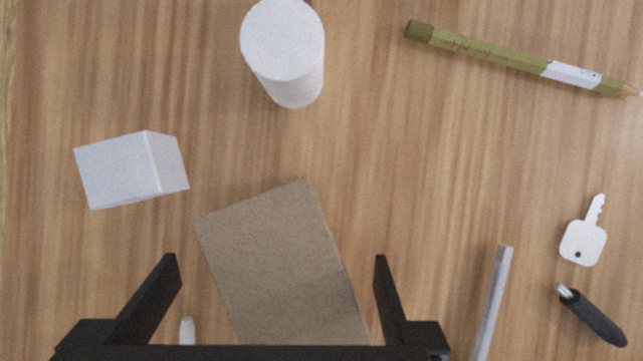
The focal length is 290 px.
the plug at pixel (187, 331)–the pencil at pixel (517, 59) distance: 24 cm
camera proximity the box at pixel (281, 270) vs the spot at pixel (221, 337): The box at pixel (281, 270)
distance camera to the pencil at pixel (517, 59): 16 cm
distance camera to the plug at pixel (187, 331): 17 cm
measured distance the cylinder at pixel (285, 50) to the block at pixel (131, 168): 9 cm
